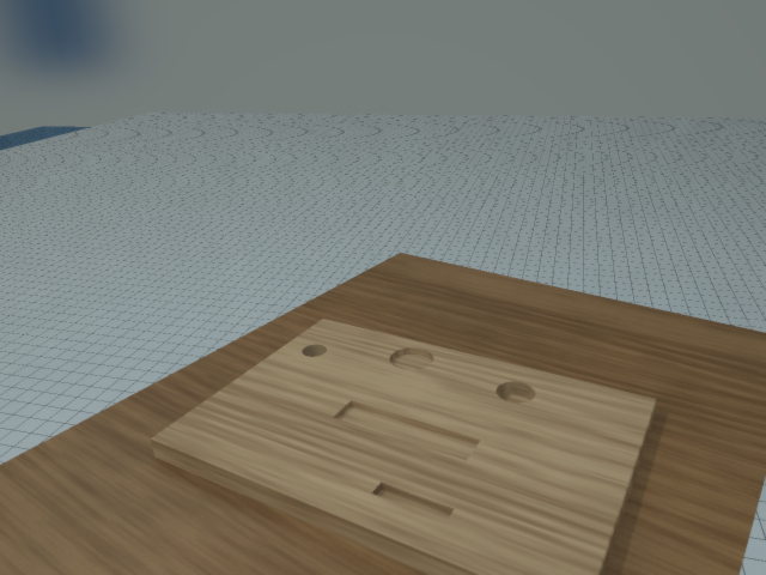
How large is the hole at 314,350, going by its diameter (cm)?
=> Roughly 1.3 cm.
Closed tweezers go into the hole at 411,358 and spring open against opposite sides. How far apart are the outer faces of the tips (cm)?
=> Roughly 2.2 cm.
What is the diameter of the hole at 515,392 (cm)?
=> Roughly 1.7 cm.
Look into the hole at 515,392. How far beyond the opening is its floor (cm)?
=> Roughly 0.8 cm.
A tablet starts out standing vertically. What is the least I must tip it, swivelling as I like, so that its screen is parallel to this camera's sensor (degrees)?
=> Roughly 24°.
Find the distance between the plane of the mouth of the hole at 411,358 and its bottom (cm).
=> Roughly 0.4 cm.
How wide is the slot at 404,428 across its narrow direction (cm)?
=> Roughly 1.4 cm.
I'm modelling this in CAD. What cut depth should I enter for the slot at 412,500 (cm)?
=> Roughly 0.4 cm.
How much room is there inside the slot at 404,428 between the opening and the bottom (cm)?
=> Roughly 0.3 cm.
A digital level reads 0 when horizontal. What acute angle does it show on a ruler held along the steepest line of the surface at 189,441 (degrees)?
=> Roughly 0°.
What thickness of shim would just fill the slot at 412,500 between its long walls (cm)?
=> Roughly 0.7 cm.
